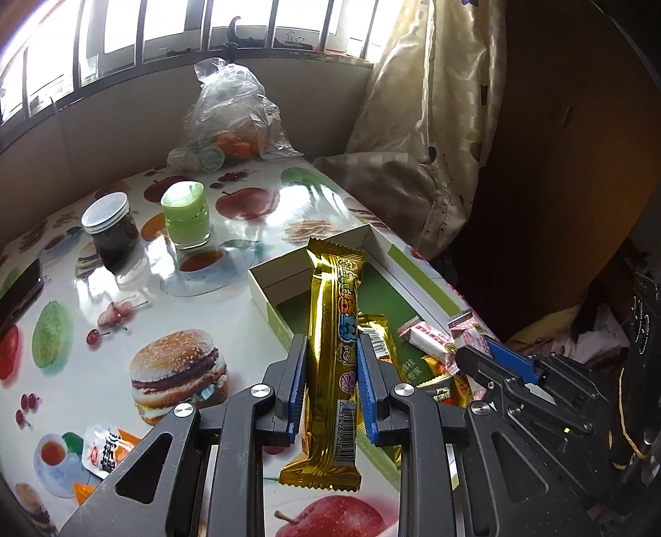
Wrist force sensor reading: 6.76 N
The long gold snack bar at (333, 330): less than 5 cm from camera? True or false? false
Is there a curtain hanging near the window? Yes, there is.
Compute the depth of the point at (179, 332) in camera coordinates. Estimated at 19.9 cm.
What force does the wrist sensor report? 6.76 N
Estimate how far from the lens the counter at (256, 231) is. Estimated at 29.8 cm.
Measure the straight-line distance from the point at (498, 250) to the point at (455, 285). The distance is about 21.5 cm.
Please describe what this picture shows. A black robotic gripper is positioned around a gold-wrapped bar above a table with a food-patterned covering, on which there are an open box of wrapped sweets, two jars and a plastic bag, beside a barred window.
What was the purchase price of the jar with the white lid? The price of the jar cannot be determined from the photograph.
